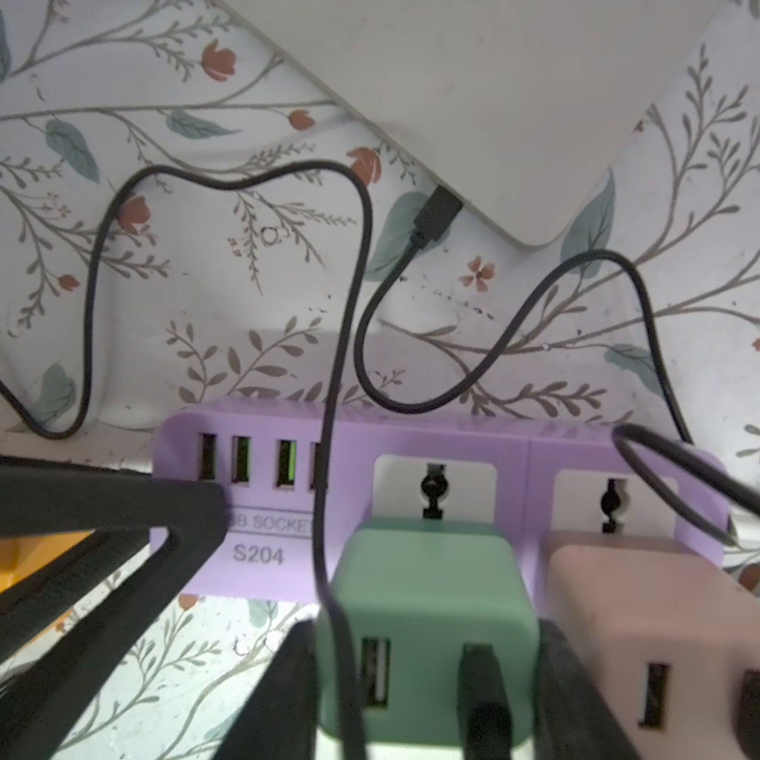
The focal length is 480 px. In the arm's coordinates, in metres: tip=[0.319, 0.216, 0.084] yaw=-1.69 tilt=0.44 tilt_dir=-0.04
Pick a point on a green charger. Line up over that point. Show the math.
Green charger: pixel (428, 587)
Going straight down, the gripper lands at: (427, 653)
Offset right in the picture ≈ 0.000 m
Offset up in the picture ≈ 0.014 m
Picture right, in the arm's axes = (cos(yaw), sin(yaw)) = (cos(-1.69), sin(-1.69)) = (-0.119, -0.993)
Picture up, in the arm's axes = (-sin(yaw), cos(yaw)) = (0.993, -0.119)
Move = offset right × picture right + offset up × picture up = 0.000 × (-0.119, -0.993) + 0.014 × (0.993, -0.119) = (0.014, -0.002) m
Goal = tip + move = (0.319, 0.216) + (0.014, -0.002) = (0.333, 0.214) m
Length of the move = √(0.014² + (-0.002)²) = 0.014 m
Lined up before moving (within 0.02 m)? 0.014 < 0.02, so yes
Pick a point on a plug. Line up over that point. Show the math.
Plug: pixel (669, 634)
Going straight down, the gripper lands at: (427, 653)
Offset right in the picture ≈ 0.047 m
Offset up in the picture ≈ 0.007 m
Picture right, in the arm's axes = (cos(yaw), sin(yaw)) = (cos(-1.69), sin(-1.69)) = (-0.119, -0.993)
Picture up, in the arm's axes = (-sin(yaw), cos(yaw)) = (0.993, -0.119)
Move = offset right × picture right + offset up × picture up = 0.047 × (-0.119, -0.993) + 0.007 × (0.993, -0.119) = (0.001, -0.048) m
Goal = tip + move = (0.319, 0.216) + (0.001, -0.048) = (0.320, 0.168) m
Length of the move = √(0.001² + (-0.048)²) = 0.048 m
Lined up before moving (within 0.02 m)? 0.048 ≥ 0.02, so no
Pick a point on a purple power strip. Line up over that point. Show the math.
Purple power strip: pixel (262, 560)
Going straight down, the gripper lands at: (427, 653)
Offset right in the picture ≈ -0.047 m
Offset up in the picture ≈ 0.003 m
Picture right, in the arm's axes = (cos(yaw), sin(yaw)) = (cos(-1.69), sin(-1.69)) = (-0.119, -0.993)
Picture up, in the arm's axes = (-sin(yaw), cos(yaw)) = (0.993, -0.119)
Move = offset right × picture right + offset up × picture up = -0.047 × (-0.119, -0.993) + 0.003 × (0.993, -0.119) = (0.009, 0.046) m
Goal = tip + move = (0.319, 0.216) + (0.009, 0.046) = (0.328, 0.262) m
Length of the move = √(0.009² + 0.046²) = 0.047 m
Lined up before moving (within 0.02 m)? 0.047 ≥ 0.02, so no
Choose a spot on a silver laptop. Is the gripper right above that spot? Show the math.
Silver laptop: pixel (504, 69)
Going straight down, the gripper lands at: (427, 653)
Offset right in the picture ≈ 0.019 m
Offset up in the picture ≈ 0.140 m
Picture right, in the arm's axes = (cos(yaw), sin(yaw)) = (cos(-1.69), sin(-1.69)) = (-0.119, -0.993)
Picture up, in the arm's axes = (-sin(yaw), cos(yaw)) = (0.993, -0.119)
Move = offset right × picture right + offset up × picture up = 0.019 × (-0.119, -0.993) + 0.140 × (0.993, -0.119) = (0.137, -0.036) m
Goal = tip + move = (0.319, 0.216) + (0.137, -0.036) = (0.456, 0.180) m
Length of the move = √(0.137² + (-0.036)²) = 0.142 m
Lined up (within 0.02 m)? 0.142 ≥ 0.02, so no
